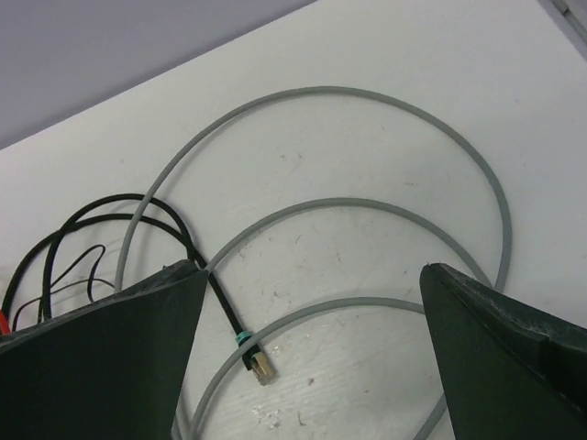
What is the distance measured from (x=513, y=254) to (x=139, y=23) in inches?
15.94

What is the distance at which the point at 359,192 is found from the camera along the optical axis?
0.34 metres

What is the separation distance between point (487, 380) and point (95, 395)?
0.09 meters

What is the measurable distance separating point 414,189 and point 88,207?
0.32 m

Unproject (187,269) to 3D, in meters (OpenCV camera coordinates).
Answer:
(-0.035, 0.016, 0.136)

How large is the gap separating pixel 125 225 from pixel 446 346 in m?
0.36

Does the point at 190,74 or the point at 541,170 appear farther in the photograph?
the point at 190,74

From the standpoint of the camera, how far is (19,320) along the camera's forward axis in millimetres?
398

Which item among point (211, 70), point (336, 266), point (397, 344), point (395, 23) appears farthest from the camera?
point (211, 70)

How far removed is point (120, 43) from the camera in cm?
41.7

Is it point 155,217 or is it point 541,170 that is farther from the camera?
point 155,217

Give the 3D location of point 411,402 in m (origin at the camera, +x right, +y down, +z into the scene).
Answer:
(0.084, 0.130, 0.278)

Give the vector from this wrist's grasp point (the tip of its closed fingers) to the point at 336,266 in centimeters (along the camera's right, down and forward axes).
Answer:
(2.9, 2.0, 17.8)

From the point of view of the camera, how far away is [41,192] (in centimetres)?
45.0

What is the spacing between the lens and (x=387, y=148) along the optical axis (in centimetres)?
34.8

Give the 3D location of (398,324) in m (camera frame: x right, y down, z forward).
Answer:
(0.080, 0.079, 0.298)

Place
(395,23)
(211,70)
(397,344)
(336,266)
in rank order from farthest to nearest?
(211,70) > (395,23) > (336,266) > (397,344)

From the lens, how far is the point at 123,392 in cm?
9.1

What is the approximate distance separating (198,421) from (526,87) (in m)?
0.39

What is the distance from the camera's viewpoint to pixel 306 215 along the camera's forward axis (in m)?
0.35

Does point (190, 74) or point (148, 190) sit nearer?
point (148, 190)

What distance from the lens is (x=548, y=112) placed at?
12.47 inches

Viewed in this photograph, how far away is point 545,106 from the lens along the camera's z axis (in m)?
0.32

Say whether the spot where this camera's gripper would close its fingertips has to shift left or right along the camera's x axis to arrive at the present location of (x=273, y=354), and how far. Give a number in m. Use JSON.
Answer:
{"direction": "left", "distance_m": 0.022}

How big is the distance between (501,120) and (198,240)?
11.29 inches

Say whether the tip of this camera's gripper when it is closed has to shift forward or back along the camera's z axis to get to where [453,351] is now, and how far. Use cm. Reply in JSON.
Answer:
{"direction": "back", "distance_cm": 3.7}

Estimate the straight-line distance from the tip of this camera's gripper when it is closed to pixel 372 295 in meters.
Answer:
0.18
